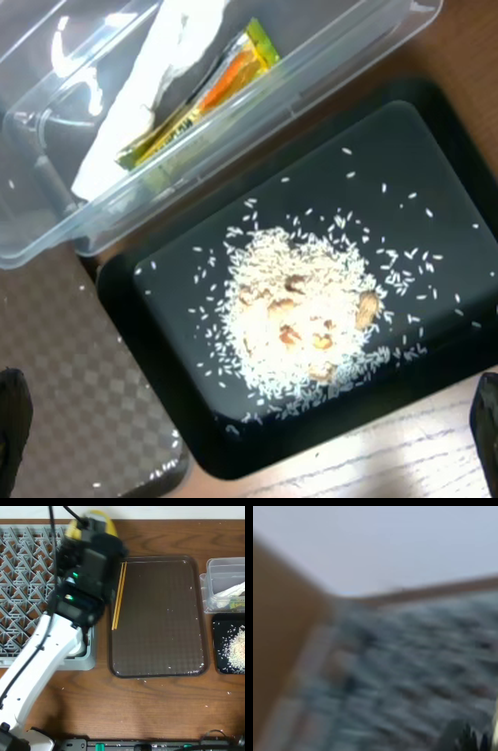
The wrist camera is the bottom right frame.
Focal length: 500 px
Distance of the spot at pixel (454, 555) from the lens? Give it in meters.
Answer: 0.600 meters
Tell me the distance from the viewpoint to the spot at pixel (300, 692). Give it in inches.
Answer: 23.4 inches
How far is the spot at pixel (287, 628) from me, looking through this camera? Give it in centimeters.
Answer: 78.9 centimeters
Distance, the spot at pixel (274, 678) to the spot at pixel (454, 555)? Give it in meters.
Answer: 0.333 meters
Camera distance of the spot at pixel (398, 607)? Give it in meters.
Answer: 0.659 meters
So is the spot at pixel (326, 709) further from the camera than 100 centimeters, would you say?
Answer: no
